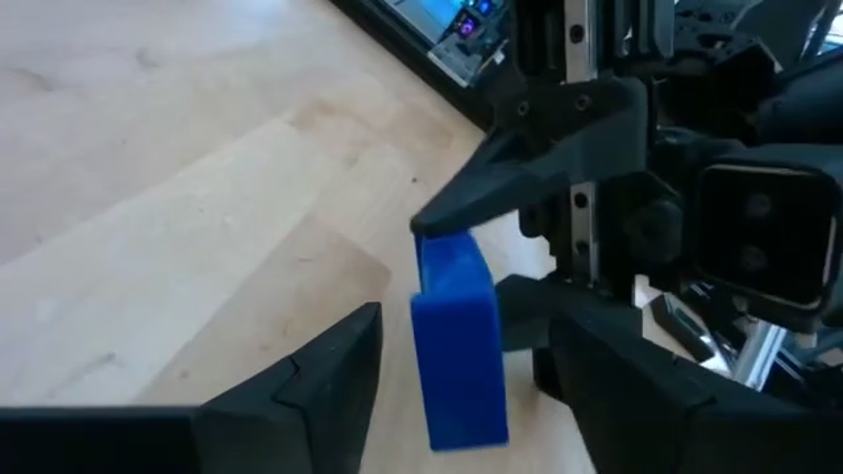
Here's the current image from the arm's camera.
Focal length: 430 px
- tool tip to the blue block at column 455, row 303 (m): 0.031
